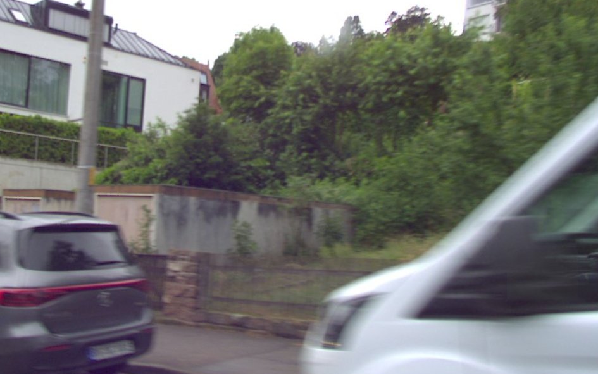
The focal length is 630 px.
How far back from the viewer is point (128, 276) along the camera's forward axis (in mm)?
5469

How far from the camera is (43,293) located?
4681mm

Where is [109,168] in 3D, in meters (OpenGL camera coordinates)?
(-7.68, 0.79, -24.82)

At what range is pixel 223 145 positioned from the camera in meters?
20.0

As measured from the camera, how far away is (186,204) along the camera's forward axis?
1276 cm

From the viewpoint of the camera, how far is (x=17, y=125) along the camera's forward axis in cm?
2183

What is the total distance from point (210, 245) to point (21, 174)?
11841 millimetres

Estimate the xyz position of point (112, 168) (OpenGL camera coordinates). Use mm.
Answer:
(-7511, 783, -24784)

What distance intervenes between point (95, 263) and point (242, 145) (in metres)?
16.9

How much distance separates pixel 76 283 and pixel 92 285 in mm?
140

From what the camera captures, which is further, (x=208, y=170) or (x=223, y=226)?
(x=208, y=170)

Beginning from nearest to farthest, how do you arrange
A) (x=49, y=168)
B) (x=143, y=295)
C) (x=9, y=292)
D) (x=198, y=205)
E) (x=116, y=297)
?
(x=9, y=292) < (x=116, y=297) < (x=143, y=295) < (x=198, y=205) < (x=49, y=168)

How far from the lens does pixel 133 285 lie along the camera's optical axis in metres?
5.48

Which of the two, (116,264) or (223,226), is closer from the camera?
(116,264)

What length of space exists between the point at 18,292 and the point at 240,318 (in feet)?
14.5

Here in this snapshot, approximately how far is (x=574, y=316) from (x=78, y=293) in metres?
3.68

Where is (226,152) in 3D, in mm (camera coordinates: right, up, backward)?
(-2292, 1049, -19860)

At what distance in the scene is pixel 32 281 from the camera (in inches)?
183

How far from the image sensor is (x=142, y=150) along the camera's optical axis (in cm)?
2073

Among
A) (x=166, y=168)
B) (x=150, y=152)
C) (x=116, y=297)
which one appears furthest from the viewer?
(x=150, y=152)

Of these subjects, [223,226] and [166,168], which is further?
[166,168]

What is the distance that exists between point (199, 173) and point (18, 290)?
48.1 feet

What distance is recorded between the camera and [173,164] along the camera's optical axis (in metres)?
19.6
